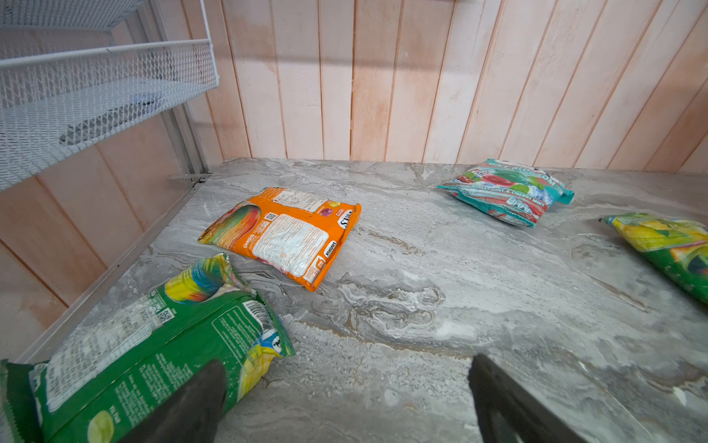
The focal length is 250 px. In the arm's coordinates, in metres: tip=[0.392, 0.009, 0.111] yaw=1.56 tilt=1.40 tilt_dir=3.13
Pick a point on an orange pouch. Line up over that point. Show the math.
Orange pouch: at (283, 233)
Where the gripper would land: below the image
Error right in the image ≈ -0.067 m
Error up in the image ≈ 0.169 m
Image right, in the arm's axes = (cos(yaw), sin(yaw)) = (cos(1.56), sin(1.56)) = (0.011, 1.000)
Image up, in the arm's axes = (-sin(yaw), cos(yaw)) = (-1.000, 0.011)
Move = error right × image right + error up × image up = -0.067 × (0.011, 1.000) + 0.169 × (-1.000, 0.011) = (-0.170, -0.065) m
New position = tip + move = (0.392, 0.009) + (-0.170, -0.065) = (0.222, -0.056) m
Distance to move = √((-0.170)² + (-0.065)²) = 0.182 m
Lined up to begin with (within 0.02 m)? 0.182 ≥ 0.02, so no
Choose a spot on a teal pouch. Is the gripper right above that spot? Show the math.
Teal pouch: at (505, 192)
Where the gripper would land: below the image
Error right in the image ≈ 0.220 m
Error up in the image ≈ 0.251 m
Image right, in the arm's axes = (cos(yaw), sin(yaw)) = (cos(1.56), sin(1.56)) = (0.011, 1.000)
Image up, in the arm's axes = (-sin(yaw), cos(yaw)) = (-1.000, 0.011)
Move = error right × image right + error up × image up = 0.220 × (0.011, 1.000) + 0.251 × (-1.000, 0.011) = (-0.249, 0.223) m
New position = tip + move = (0.392, 0.009) + (-0.249, 0.223) = (0.143, 0.232) m
Distance to move = √((-0.249)² + 0.223²) = 0.334 m
Lined up (within 0.02 m)? 0.334 ≥ 0.02, so no
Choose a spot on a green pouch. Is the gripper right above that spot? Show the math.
Green pouch: at (153, 345)
Where the gripper would land: below the image
Error right in the image ≈ -0.133 m
Error up in the image ≈ 0.049 m
Image right, in the arm's axes = (cos(yaw), sin(yaw)) = (cos(1.56), sin(1.56)) = (0.011, 1.000)
Image up, in the arm's axes = (-sin(yaw), cos(yaw)) = (-1.000, 0.011)
Move = error right × image right + error up × image up = -0.133 × (0.011, 1.000) + 0.049 × (-1.000, 0.011) = (-0.050, -0.132) m
New position = tip + move = (0.392, 0.009) + (-0.050, -0.132) = (0.342, -0.123) m
Distance to move = √((-0.050)² + (-0.132)²) = 0.141 m
Lined up (within 0.02 m)? 0.141 ≥ 0.02, so no
